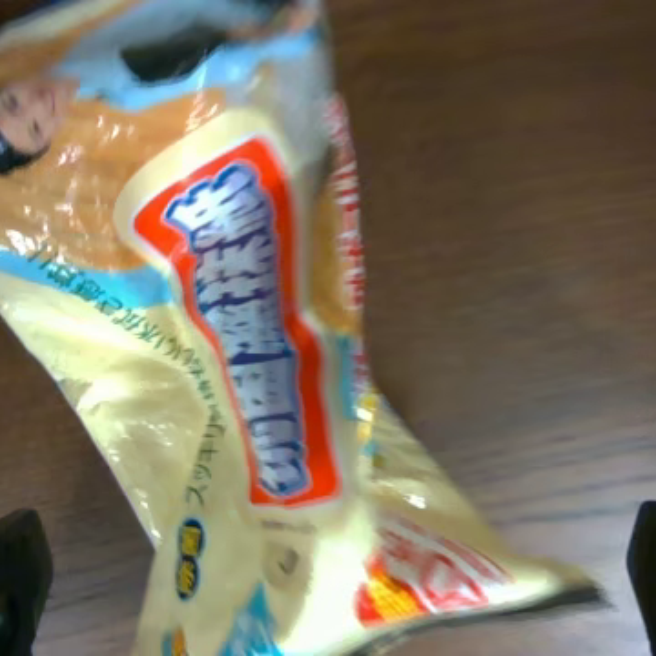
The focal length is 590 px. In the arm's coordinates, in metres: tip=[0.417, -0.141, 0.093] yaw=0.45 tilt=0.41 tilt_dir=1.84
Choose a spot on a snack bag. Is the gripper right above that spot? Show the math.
Snack bag: pixel (121, 155)
Spot straight below the gripper: (327, 475)
Error right in the image ≈ -0.047 m
Error up in the image ≈ 0.070 m
Image right, in the arm's axes = (cos(yaw), sin(yaw)) = (cos(0.45), sin(0.45)) = (0.900, 0.435)
Image up, in the arm's axes = (-sin(yaw), cos(yaw)) = (-0.435, 0.900)
Move = error right · image right + error up · image up = -0.047 · (0.900, 0.435) + 0.070 · (-0.435, 0.900) = (-0.073, 0.043) m
Goal = tip + move = (0.417, -0.141) + (-0.073, 0.043) = (0.344, -0.098) m
Distance to move = √((-0.073)² + 0.043²) = 0.085 m
Lined up (within 0.02 m)? 0.085 ≥ 0.02, so no
